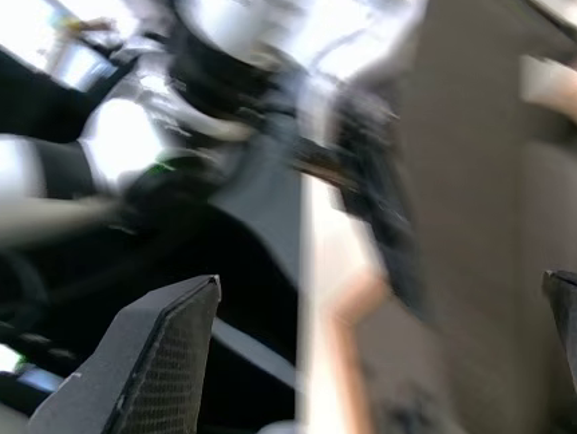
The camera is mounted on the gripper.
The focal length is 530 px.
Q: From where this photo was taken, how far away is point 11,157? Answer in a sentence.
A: Looking through the camera, point 11,157 is about 31.6 cm away.
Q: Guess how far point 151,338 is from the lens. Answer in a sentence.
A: Measured from the camera, point 151,338 is 7.2 cm away.
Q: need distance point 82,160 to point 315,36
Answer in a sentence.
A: Taking depth into account, point 82,160 and point 315,36 are 16.5 cm apart.
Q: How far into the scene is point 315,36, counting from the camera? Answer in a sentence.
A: The camera is separated from point 315,36 by 25.1 cm.
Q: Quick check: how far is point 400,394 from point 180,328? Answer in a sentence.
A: The actual distance between point 400,394 and point 180,328 is close to 23.4 cm.
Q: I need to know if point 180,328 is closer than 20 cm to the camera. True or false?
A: true
